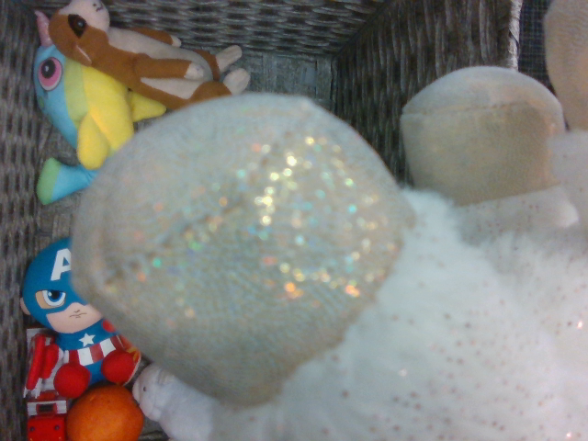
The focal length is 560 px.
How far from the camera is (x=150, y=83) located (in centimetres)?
46.5

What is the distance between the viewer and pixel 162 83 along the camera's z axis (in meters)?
0.470
